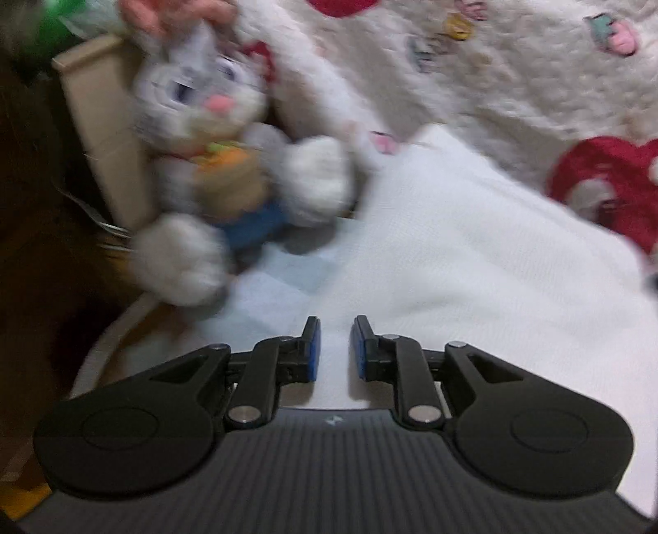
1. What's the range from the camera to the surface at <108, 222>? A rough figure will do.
Depth: 41 cm.
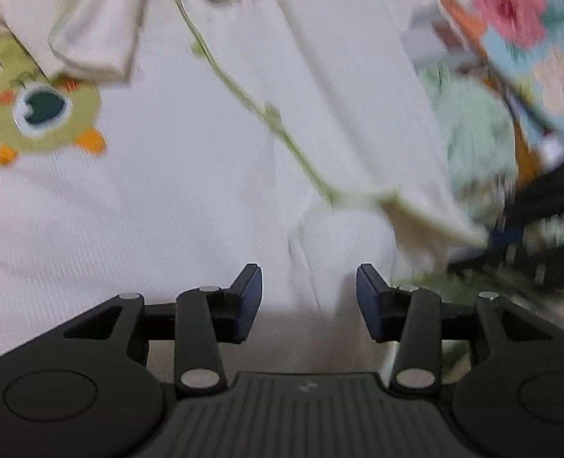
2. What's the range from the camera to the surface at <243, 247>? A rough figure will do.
Depth: 24 cm.
